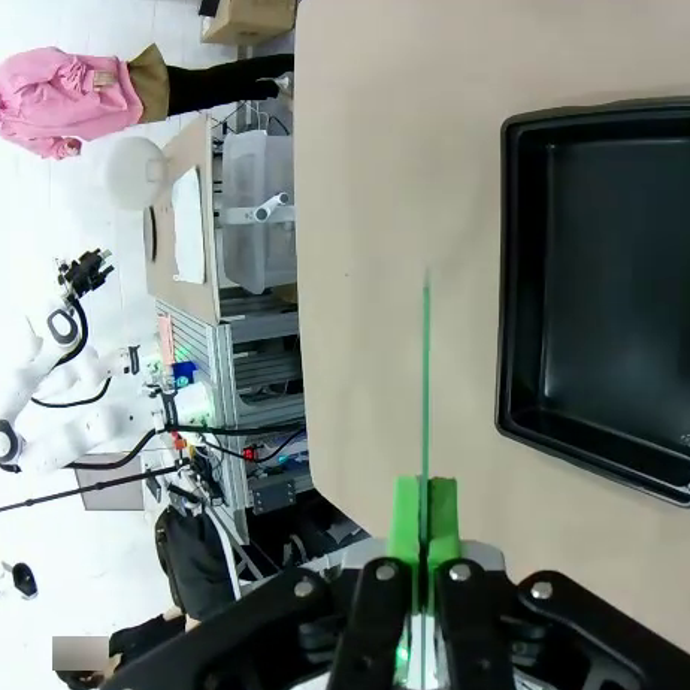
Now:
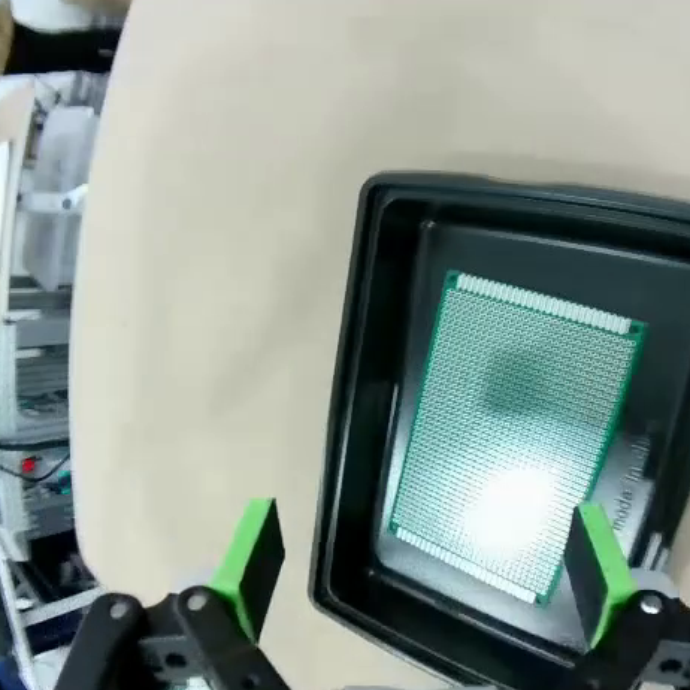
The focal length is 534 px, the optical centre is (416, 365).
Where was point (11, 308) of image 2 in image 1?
[222, 313]
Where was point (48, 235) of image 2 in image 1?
[246, 249]
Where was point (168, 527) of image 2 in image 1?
[391, 427]
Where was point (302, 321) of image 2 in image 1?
[480, 235]
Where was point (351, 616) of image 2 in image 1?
[531, 436]
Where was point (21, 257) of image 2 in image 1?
[224, 270]
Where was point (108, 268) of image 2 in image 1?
[325, 236]
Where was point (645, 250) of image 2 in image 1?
[683, 131]
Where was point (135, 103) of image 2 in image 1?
[322, 110]
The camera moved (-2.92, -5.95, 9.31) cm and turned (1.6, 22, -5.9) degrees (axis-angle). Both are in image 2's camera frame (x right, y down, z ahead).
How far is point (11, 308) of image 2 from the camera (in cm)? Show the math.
In image 1: (222, 313)
Lens distortion: too large to triangulate
Estimated depth: about 121.3 cm
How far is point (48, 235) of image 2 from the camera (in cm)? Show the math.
In image 1: (246, 249)
Lens distortion: too large to triangulate
Estimated depth: about 125.3 cm
